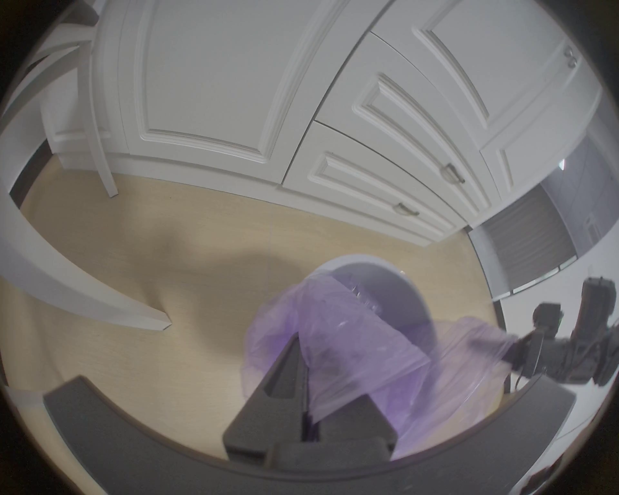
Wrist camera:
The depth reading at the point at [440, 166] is 33.6 centimetres.
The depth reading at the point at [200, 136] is 26.2 centimetres.
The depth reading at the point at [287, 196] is 44.7 centimetres.
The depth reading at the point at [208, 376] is 22.7 centimetres.
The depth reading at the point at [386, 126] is 26.7 centimetres.
